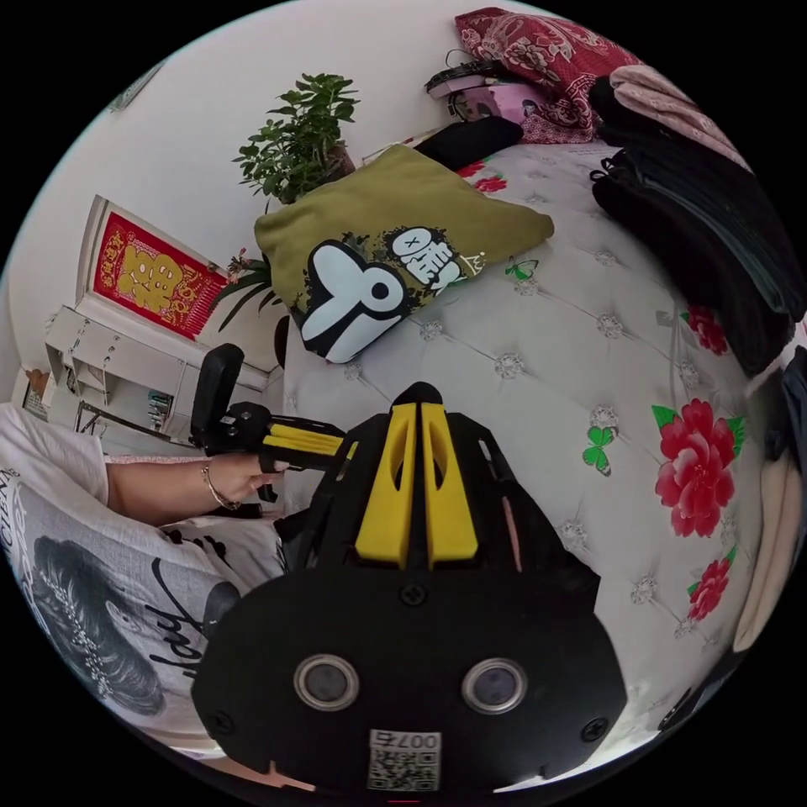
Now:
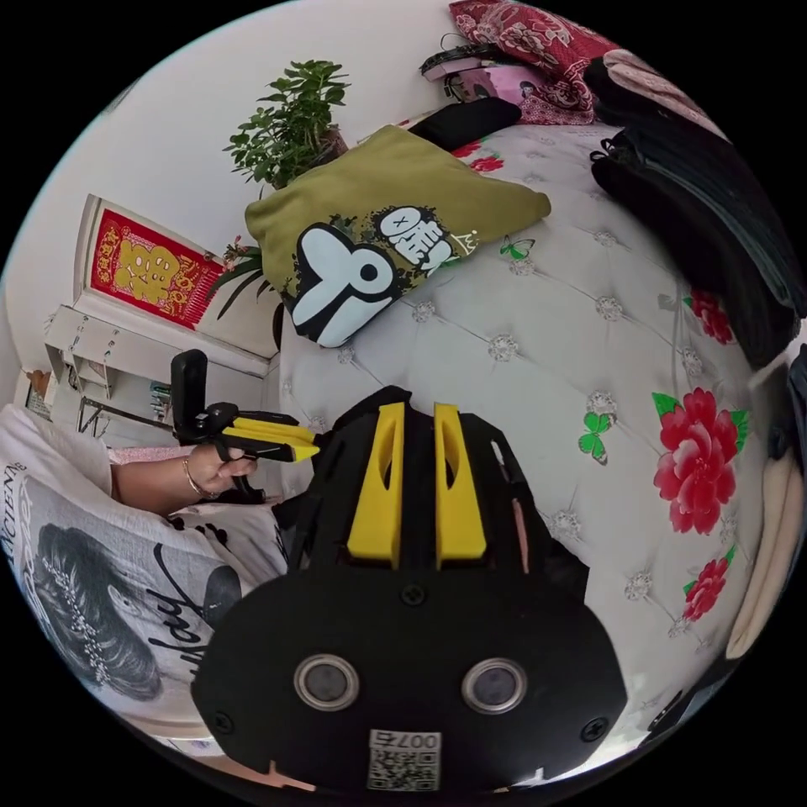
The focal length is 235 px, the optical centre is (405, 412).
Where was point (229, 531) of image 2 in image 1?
[228, 545]
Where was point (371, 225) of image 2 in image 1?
[383, 245]
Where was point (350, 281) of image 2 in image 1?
[361, 298]
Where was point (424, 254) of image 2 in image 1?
[434, 274]
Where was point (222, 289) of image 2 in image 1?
[224, 301]
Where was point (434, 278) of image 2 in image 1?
[441, 297]
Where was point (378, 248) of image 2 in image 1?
[390, 267]
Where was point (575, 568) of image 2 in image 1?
[586, 578]
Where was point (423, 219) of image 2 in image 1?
[433, 240]
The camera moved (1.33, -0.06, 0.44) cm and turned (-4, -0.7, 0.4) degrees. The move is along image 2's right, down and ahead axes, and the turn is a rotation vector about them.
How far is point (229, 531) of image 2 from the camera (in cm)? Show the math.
In image 1: (228, 545)
Lens distortion: too large to triangulate
Depth ≈ 27.2 cm
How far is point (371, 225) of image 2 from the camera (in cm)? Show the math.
In image 1: (383, 245)
Lens distortion: too large to triangulate
Depth ≈ 20.9 cm
